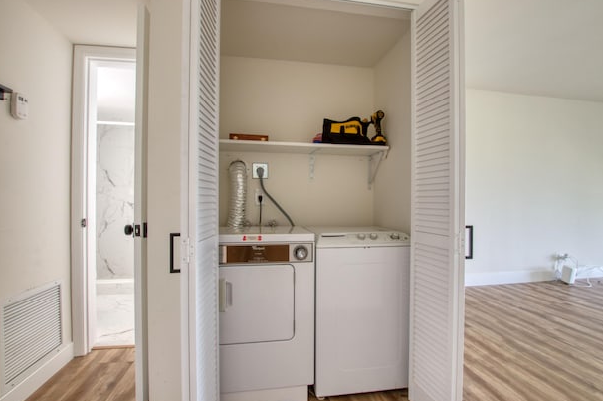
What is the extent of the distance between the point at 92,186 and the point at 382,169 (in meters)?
2.44

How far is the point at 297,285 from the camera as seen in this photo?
1711 millimetres

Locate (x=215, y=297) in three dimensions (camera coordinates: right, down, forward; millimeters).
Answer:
(-461, 518, 1504)

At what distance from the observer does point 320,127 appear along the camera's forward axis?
2.49m

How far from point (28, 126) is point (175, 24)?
1.22 meters

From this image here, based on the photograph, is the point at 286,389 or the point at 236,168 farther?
the point at 236,168

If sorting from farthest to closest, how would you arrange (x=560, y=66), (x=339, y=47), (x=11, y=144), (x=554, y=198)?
(x=554, y=198)
(x=560, y=66)
(x=339, y=47)
(x=11, y=144)

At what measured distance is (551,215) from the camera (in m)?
4.18

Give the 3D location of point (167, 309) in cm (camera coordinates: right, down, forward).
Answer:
(-75, 61, 157)

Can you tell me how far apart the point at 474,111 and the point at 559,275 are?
113 inches

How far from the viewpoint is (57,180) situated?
2106 millimetres

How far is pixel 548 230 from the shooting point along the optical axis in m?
4.18

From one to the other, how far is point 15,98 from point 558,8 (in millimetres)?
3866

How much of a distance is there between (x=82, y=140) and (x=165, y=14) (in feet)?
4.37

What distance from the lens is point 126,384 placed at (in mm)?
1953

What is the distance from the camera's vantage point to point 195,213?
111 cm

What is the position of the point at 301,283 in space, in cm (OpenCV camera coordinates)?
(0, 51, 172)

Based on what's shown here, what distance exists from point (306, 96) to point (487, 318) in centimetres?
295

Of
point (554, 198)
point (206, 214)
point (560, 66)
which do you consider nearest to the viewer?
point (206, 214)

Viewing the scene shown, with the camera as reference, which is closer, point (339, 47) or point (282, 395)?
point (282, 395)

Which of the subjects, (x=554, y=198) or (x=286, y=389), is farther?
(x=554, y=198)

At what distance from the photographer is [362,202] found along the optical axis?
254 cm

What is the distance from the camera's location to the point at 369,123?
7.49ft
